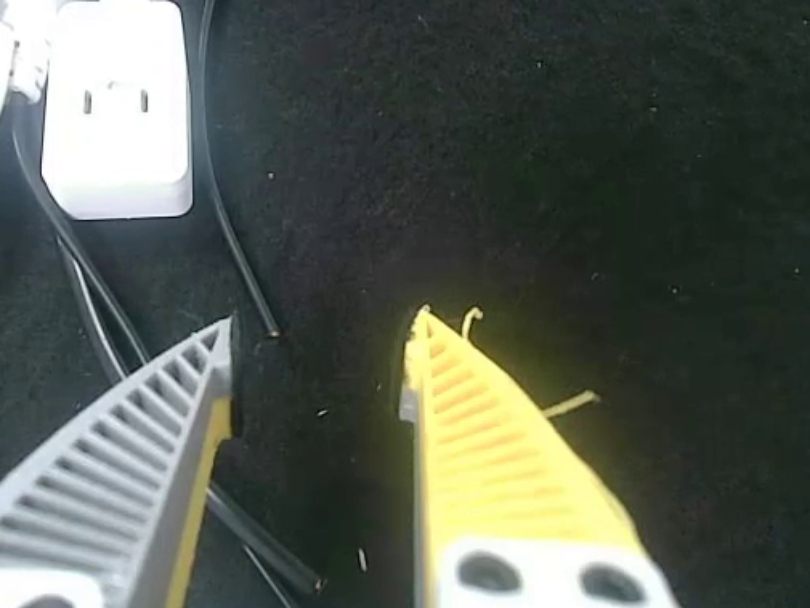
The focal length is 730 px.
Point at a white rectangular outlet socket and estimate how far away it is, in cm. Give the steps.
Location: (119, 101)
Opposite edges: (46, 102), (190, 97)
Span in the image = sqrt((190 - 46)^2 + (102 - 97)^2) = 144 px
Real span: about 3.1 cm
Depth = focal length * real span / span in the image = 730 * 3.1 / 144 = 15.7 cm
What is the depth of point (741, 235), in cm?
18.7
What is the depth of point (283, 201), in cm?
18.2
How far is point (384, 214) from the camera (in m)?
0.182
